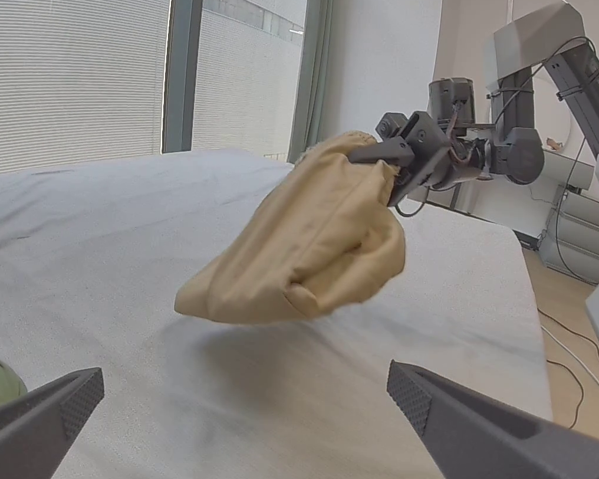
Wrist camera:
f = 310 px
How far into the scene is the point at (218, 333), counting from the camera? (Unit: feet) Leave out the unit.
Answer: 1.2
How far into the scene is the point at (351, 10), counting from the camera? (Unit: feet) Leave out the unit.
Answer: 5.7
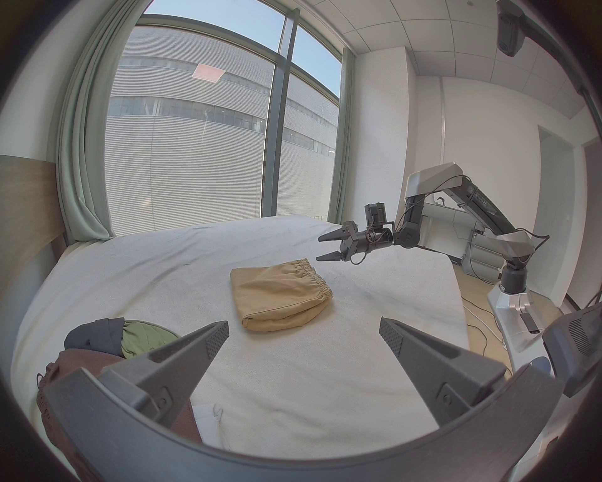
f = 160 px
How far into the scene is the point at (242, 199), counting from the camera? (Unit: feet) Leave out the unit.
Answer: 4.6
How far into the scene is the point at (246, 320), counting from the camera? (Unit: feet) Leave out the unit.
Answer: 1.0
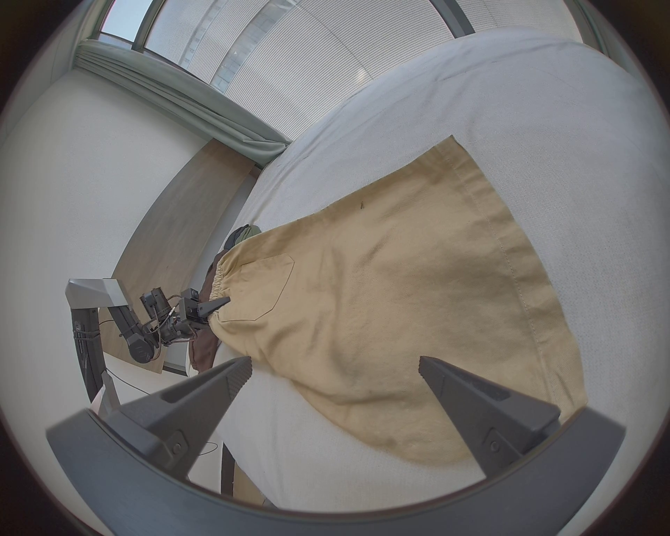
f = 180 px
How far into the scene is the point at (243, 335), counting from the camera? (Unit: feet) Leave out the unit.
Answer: 0.8
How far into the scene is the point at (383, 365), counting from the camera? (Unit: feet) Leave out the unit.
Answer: 0.4
